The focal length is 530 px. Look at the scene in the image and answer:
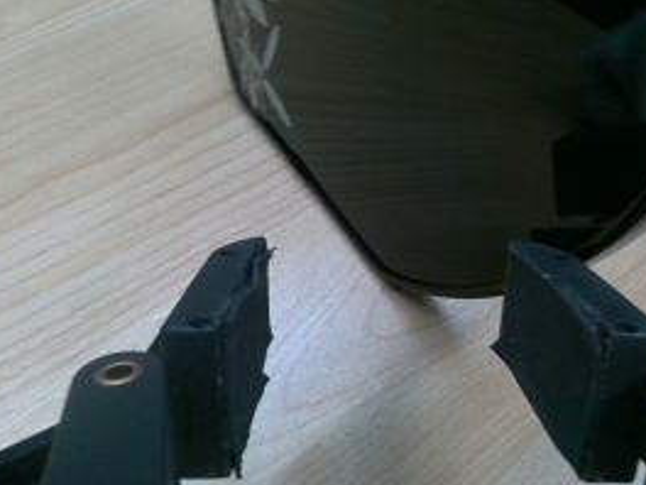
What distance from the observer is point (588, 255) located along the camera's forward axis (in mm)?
91

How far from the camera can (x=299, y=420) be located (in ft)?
0.420

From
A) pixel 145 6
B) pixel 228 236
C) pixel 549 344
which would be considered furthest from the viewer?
pixel 145 6

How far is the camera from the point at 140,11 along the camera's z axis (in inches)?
9.69

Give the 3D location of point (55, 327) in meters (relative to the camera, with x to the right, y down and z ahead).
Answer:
(-0.073, 0.023, 0.145)

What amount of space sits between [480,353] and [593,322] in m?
0.071

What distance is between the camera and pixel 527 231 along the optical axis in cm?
10.2

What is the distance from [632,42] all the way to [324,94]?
0.081 m

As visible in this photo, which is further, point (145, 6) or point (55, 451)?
point (145, 6)

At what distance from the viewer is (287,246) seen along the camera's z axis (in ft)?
0.528

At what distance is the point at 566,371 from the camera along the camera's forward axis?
75mm

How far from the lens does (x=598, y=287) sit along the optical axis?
0.253 feet

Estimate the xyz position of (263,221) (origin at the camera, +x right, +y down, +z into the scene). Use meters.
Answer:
(-0.019, -0.006, 0.167)

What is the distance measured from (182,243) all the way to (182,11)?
0.137 meters

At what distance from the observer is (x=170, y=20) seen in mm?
240

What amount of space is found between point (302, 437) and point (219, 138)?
0.365 feet

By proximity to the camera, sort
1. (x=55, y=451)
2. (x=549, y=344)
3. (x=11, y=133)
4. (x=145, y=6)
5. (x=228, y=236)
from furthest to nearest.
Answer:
1. (x=145, y=6)
2. (x=11, y=133)
3. (x=228, y=236)
4. (x=549, y=344)
5. (x=55, y=451)

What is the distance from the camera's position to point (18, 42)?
0.231 metres

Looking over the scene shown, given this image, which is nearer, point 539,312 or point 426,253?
point 539,312

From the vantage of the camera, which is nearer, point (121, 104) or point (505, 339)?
point (505, 339)

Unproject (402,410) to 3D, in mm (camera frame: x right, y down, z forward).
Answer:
(20, 41, 129)

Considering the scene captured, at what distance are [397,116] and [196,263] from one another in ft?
0.238
